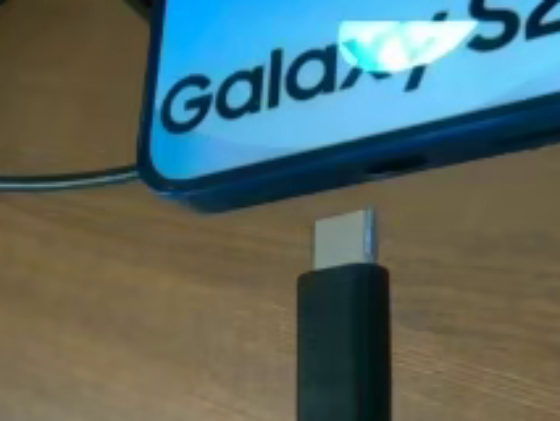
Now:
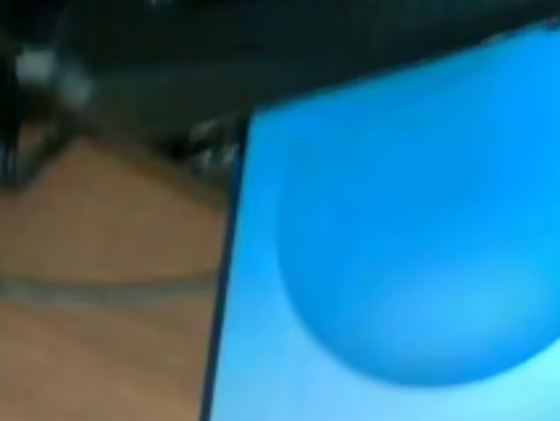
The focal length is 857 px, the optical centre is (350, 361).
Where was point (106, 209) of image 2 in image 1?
[77, 85]
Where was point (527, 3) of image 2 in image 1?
moved
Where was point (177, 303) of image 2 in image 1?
hidden
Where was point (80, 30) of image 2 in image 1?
moved
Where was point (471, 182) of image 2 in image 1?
out of view
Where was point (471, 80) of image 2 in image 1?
out of view
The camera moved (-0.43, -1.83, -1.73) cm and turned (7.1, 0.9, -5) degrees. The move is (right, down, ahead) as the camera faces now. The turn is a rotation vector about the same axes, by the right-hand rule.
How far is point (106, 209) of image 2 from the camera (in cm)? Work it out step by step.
Match in image 1: (77, 85)
Lens distortion: small
With the camera's turn undone = (77, 85) rotated by (-7.1, -0.9, 5) degrees = (91, 175)
Disparity in y = 175 - 209 = -34 px
Pixels from centre = 175 - 361 = -186 px
Depth = (focal length * move down - pixels from centre * move ahead) / disparity = (857 * (-1.83) - (-186) * (-1.73)) / (-34) = (-1568.31 - 321.78) / (-34) = -1890.09 / (-34) = 55.6 cm
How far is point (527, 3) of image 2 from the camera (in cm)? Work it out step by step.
Match in image 1: it moved, so can't triangulate
Depth by eye ~ 11.3 cm
